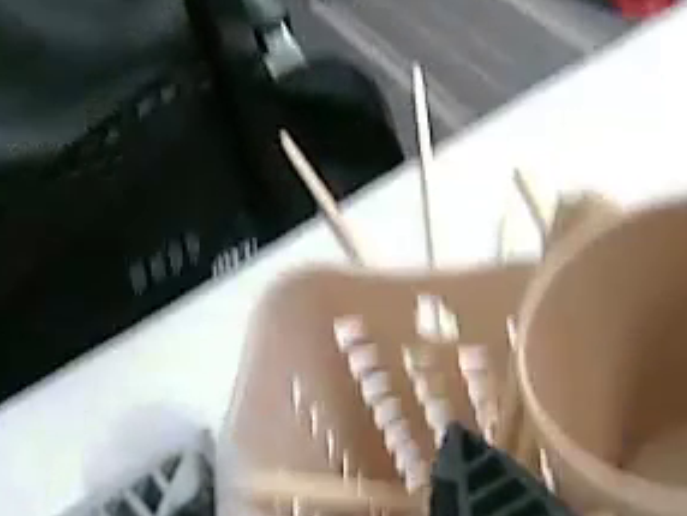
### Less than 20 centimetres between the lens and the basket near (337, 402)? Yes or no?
No.

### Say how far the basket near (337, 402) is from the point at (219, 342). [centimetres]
Approximately 16.6 centimetres.

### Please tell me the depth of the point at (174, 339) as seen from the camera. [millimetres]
Approximately 469 millimetres.

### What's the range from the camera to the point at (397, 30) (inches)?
Approximately 61.3 inches.

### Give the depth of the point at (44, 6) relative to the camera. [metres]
Approximately 0.631 metres.

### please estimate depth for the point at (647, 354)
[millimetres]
Approximately 259 millimetres.

